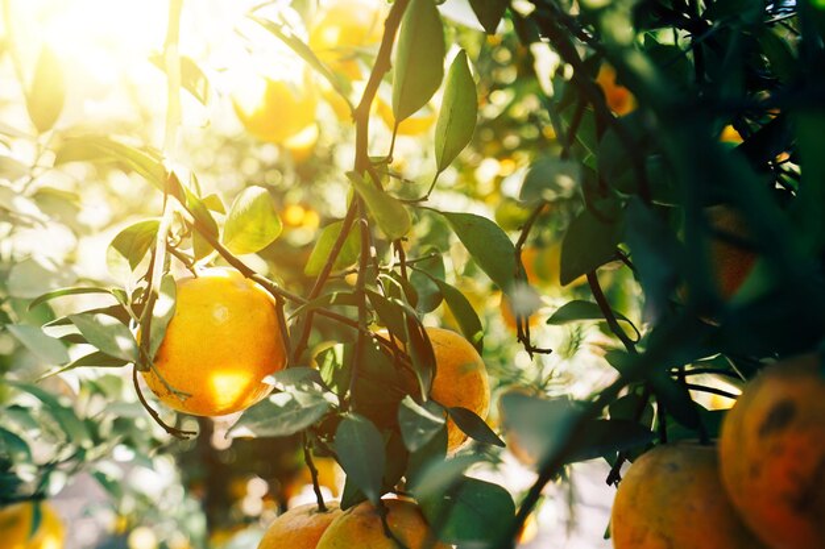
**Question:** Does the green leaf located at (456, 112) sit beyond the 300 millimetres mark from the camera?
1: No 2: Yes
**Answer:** 2

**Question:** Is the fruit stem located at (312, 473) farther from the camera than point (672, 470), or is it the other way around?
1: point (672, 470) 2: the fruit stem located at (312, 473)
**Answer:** 2

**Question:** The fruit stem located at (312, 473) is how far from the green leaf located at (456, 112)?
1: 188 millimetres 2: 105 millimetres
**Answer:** 1

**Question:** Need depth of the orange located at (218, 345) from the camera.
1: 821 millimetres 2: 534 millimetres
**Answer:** 2

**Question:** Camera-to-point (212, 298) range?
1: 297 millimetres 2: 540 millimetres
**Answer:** 2

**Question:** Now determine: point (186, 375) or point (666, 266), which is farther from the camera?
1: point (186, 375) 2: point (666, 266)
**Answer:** 1

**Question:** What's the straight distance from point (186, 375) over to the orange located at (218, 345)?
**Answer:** 21 millimetres.

